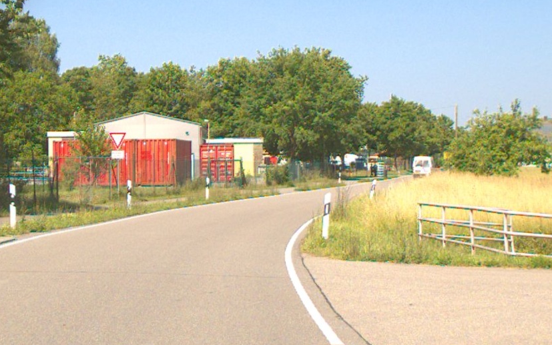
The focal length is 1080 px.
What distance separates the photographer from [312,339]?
1003 centimetres

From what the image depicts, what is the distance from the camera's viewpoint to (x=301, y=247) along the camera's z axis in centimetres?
2311

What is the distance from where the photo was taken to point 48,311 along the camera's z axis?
11072 millimetres

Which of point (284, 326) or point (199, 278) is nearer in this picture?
point (284, 326)

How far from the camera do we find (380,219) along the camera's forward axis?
2858 cm

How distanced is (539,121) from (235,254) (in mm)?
53130

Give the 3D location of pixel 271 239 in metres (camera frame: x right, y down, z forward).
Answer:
(-0.11, 1.48, 24.88)

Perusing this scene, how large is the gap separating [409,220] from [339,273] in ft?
40.3

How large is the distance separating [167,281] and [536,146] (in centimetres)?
5687

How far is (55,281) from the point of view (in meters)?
14.2

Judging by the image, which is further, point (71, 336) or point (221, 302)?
point (221, 302)

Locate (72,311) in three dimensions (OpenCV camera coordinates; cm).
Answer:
(-214, 140, 1123)

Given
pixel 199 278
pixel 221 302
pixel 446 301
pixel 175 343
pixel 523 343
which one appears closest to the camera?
pixel 175 343

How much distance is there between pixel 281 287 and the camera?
1430cm

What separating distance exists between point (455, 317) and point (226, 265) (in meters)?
6.23

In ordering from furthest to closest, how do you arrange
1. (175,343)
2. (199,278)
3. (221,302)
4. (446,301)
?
(199,278), (446,301), (221,302), (175,343)

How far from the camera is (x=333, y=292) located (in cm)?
1403

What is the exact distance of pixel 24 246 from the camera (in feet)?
65.4

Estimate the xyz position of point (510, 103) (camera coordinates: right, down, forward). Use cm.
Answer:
(1478, -417, 7019)

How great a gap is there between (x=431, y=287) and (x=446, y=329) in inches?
154

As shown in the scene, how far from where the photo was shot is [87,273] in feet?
49.8

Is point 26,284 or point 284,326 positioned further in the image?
point 26,284

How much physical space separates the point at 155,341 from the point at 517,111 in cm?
6364
